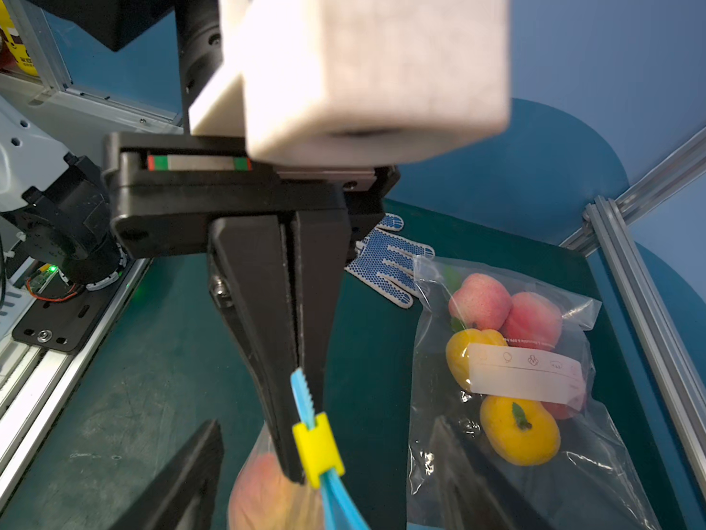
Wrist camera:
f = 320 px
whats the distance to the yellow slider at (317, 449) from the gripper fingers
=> 0.3 inches
